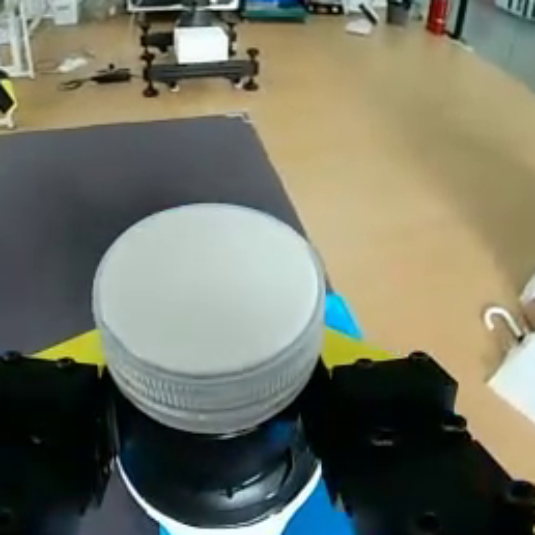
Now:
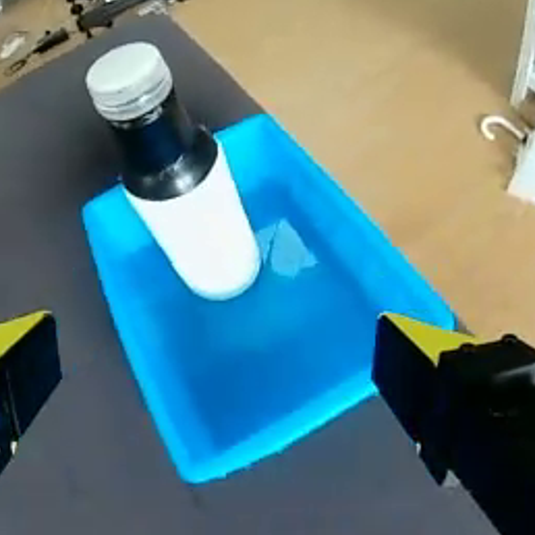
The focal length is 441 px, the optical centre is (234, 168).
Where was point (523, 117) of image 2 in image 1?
[526, 316]
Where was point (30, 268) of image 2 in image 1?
[48, 337]
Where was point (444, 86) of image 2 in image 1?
[464, 263]
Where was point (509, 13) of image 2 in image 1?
out of view
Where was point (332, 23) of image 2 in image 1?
[380, 167]
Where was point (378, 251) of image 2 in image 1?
hidden
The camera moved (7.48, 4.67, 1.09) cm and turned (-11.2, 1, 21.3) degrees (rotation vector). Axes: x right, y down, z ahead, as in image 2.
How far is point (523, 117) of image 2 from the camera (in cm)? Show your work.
Same point in image 1: (526, 316)
Lens distortion: too large to triangulate
Depth by eye ≈ 127.8 cm
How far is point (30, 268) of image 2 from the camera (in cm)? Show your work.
Same point in image 1: (48, 337)
Lens distortion: too large to triangulate
Depth by eye ≈ 40.0 cm
